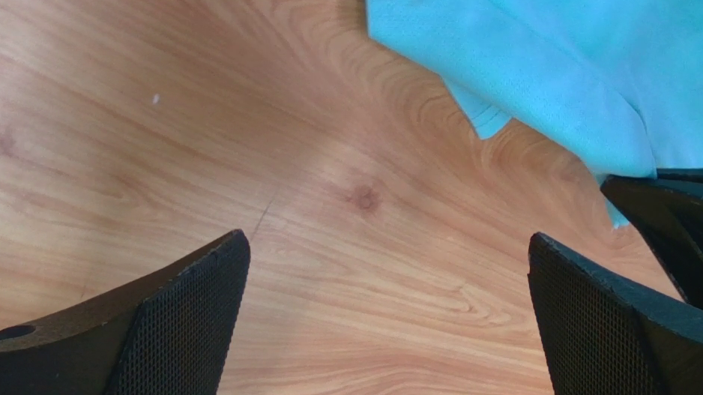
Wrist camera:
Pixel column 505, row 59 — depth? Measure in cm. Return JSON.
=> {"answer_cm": 19.0}
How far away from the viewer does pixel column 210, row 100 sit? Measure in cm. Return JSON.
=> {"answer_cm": 18.1}
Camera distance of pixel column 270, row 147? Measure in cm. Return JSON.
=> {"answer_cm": 19.6}
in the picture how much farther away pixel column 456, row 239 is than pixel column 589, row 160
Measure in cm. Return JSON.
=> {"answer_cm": 3.8}
